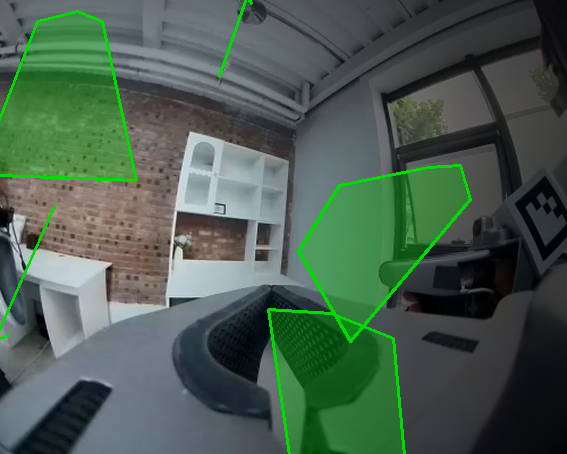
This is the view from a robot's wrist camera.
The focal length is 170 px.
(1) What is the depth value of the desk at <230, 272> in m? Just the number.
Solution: 1.5
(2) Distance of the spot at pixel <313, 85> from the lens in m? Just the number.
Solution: 1.6
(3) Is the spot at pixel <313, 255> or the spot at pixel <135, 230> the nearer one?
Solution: spot at pixel <135, 230>
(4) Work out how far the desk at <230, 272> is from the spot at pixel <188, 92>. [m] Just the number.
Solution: 1.9
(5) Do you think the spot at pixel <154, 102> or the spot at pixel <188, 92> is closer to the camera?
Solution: spot at pixel <154, 102>
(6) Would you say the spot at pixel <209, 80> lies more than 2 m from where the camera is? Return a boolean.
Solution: false
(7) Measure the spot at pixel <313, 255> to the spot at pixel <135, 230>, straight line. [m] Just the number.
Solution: 1.7
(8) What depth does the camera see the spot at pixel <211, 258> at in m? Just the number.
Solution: 1.6
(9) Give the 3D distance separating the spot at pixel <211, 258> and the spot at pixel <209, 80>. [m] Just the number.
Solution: 1.7
